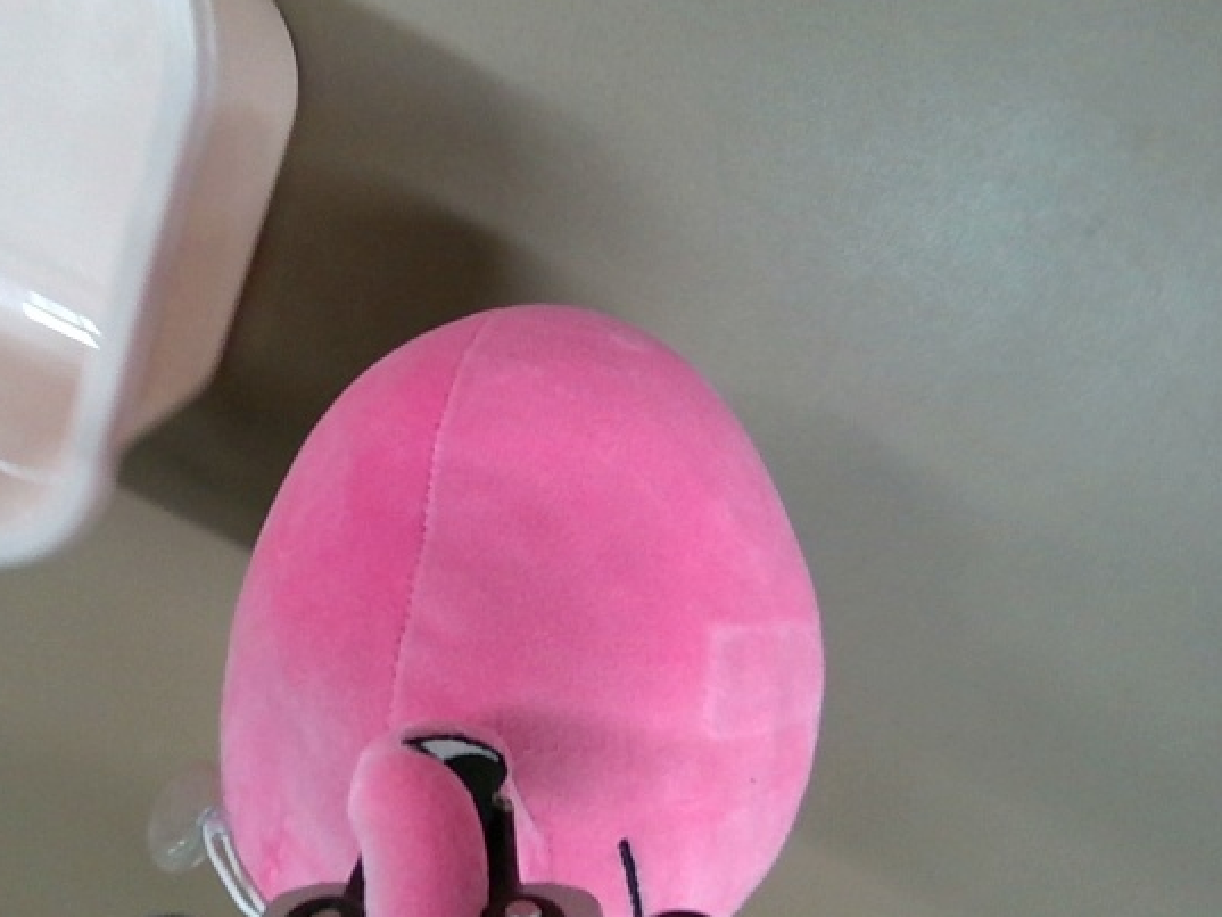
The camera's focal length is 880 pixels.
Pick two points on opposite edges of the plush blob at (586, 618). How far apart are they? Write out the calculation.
True size ≈ 13.1 cm
Endpoints: (226, 686), (805, 578)
Size in the image = √((805 - 226)² + (686 - 578)²) = 589 px
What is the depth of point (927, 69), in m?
0.322
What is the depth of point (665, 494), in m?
0.183
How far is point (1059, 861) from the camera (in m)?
0.441
